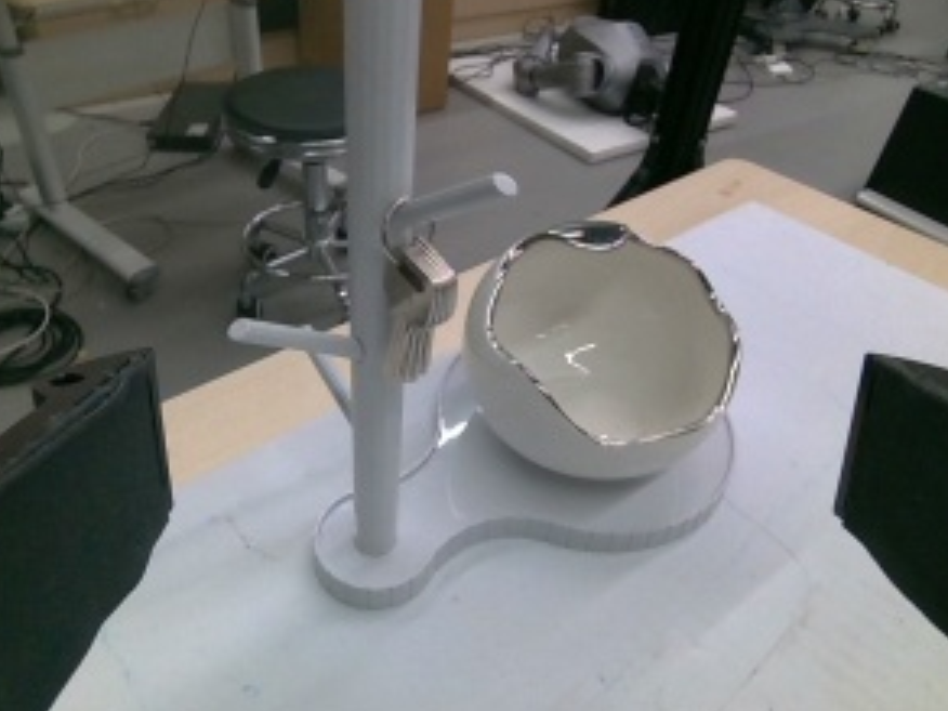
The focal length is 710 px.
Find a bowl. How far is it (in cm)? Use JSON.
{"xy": [602, 329], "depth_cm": 40.2}
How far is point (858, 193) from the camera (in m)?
2.05
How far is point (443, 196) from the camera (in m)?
0.19
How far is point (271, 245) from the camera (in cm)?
159.7
